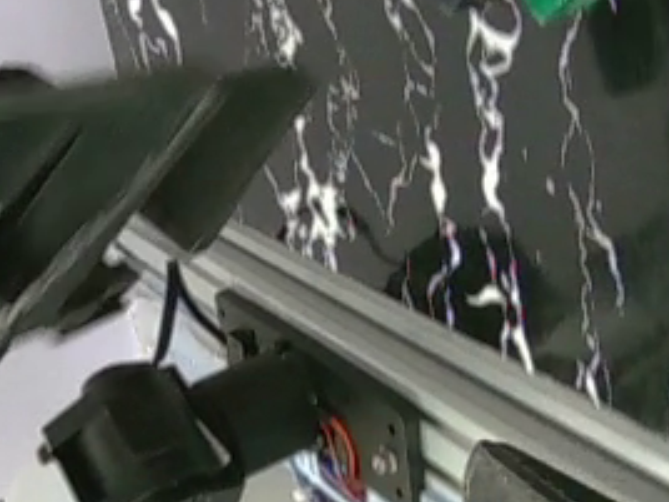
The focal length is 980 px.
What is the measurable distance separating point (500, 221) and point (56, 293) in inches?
7.67

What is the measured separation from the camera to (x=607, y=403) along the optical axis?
0.370 metres

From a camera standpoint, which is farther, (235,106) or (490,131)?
(490,131)

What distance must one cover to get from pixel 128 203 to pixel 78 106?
2.8cm

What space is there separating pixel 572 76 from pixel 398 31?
91mm

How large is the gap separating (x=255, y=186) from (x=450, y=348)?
0.540 feet

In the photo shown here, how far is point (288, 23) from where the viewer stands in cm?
46.8

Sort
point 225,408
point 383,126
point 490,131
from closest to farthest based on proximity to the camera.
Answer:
point 490,131
point 383,126
point 225,408

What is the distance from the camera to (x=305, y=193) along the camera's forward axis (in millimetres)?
509

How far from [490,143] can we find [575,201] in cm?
4.3

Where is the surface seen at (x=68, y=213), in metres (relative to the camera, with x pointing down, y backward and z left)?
(-0.010, -0.248, 0.069)

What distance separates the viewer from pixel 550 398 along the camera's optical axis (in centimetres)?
39.7

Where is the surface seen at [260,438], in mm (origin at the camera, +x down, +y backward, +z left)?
(103, -530, 41)

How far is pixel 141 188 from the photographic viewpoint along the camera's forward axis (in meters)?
0.241

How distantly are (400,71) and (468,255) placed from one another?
0.262 feet

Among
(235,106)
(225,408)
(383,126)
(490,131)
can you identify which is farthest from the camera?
(225,408)

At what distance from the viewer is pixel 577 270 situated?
36.1 cm

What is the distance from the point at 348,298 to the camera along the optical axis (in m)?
0.510

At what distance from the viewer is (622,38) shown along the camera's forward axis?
31.3cm

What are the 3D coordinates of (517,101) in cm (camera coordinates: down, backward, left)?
(-5.2, -35.8, -6.3)

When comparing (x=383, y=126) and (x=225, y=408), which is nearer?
(x=383, y=126)

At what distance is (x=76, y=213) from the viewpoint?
248 millimetres
